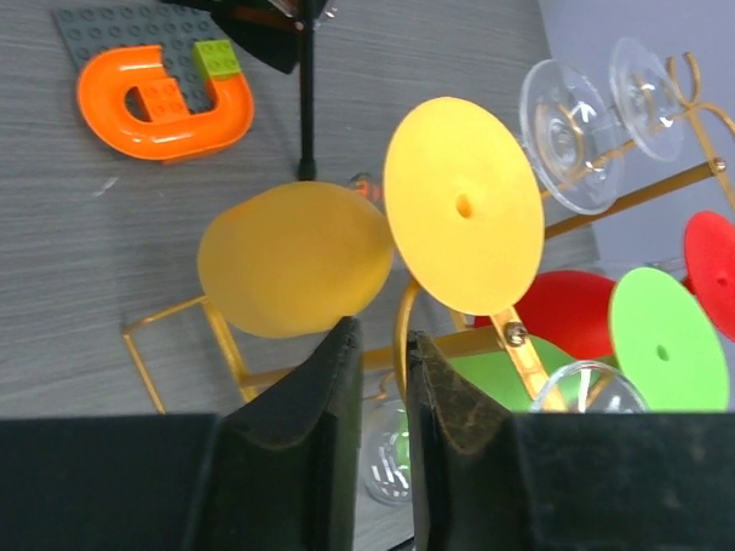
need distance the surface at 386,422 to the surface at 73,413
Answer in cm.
28.0
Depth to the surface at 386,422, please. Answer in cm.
53.6
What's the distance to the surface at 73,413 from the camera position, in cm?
39.4
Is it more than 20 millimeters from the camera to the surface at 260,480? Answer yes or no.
Yes
